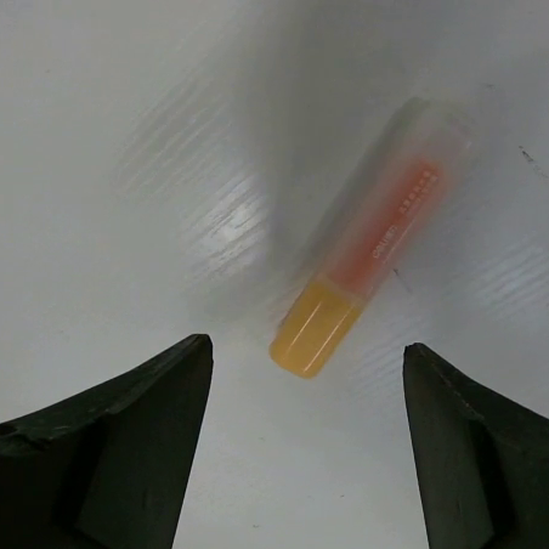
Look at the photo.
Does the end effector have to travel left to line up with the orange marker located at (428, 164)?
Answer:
No.
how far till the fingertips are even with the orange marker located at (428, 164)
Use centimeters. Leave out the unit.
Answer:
6.8
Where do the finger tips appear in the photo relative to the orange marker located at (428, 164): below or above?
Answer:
Below.
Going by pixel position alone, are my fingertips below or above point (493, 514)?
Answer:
Above.
